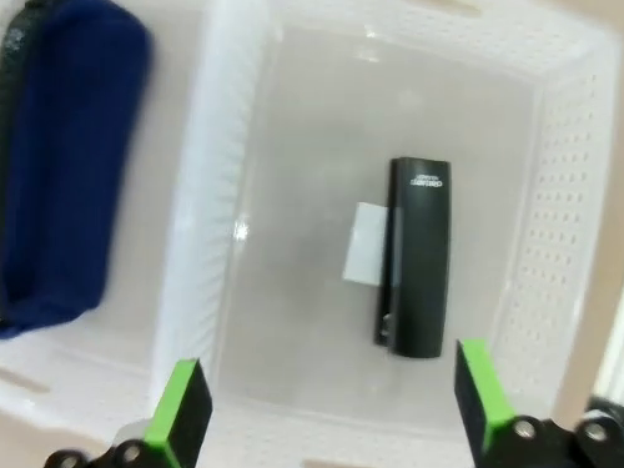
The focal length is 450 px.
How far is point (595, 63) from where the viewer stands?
0.21 m

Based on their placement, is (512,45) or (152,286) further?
(152,286)

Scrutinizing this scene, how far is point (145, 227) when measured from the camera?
0.28m

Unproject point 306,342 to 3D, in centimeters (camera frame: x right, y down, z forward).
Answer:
(-0.3, 7.1, 28.9)

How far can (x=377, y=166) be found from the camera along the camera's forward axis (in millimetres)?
282

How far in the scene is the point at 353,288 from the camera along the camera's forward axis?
287mm

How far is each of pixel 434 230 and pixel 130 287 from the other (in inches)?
7.82

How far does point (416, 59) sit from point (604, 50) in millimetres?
122

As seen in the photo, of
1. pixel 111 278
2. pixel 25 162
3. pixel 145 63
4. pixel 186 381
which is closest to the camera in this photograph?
pixel 186 381

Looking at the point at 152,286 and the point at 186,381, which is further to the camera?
the point at 152,286

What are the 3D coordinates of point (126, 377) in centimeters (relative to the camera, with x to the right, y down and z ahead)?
(-12.6, 9.9, 28.3)

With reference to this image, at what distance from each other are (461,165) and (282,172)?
0.379ft

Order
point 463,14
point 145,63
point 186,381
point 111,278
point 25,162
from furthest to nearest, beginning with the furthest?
1. point 111,278
2. point 145,63
3. point 463,14
4. point 25,162
5. point 186,381

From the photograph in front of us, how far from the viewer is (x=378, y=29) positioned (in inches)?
10.56

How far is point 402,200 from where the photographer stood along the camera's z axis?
245 mm

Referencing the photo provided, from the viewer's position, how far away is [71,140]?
0.770ft

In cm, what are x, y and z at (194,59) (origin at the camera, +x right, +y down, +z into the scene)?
(-7.6, -11.5, 27.5)

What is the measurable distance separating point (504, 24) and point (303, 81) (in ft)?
0.42

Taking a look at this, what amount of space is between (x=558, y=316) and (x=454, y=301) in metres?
0.07

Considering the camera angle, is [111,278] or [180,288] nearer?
[180,288]

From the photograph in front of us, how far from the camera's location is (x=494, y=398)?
10.9cm

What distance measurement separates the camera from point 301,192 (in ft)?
0.93

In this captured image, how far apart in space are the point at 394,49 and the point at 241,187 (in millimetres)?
134
